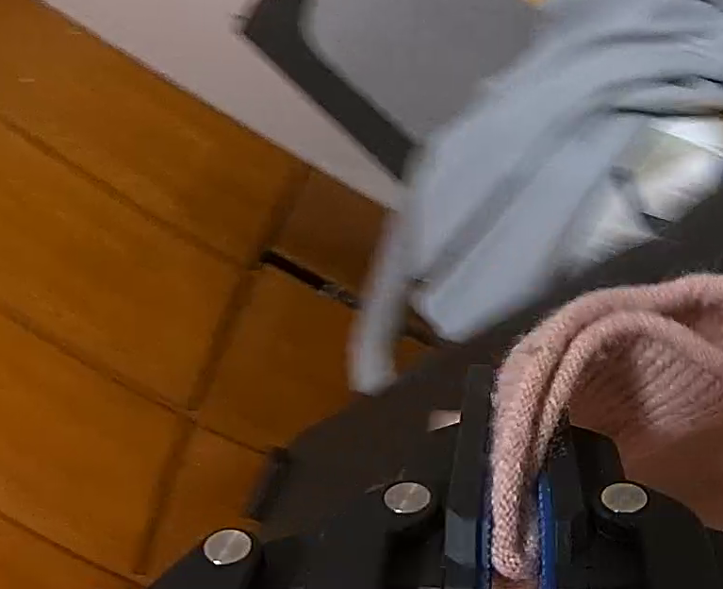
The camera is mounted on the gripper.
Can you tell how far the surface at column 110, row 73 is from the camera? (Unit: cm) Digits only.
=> 140.8
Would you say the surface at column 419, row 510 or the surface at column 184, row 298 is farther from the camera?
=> surface at column 184, row 298
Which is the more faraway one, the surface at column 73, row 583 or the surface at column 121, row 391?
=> surface at column 121, row 391
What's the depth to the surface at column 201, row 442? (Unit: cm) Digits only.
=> 118.1
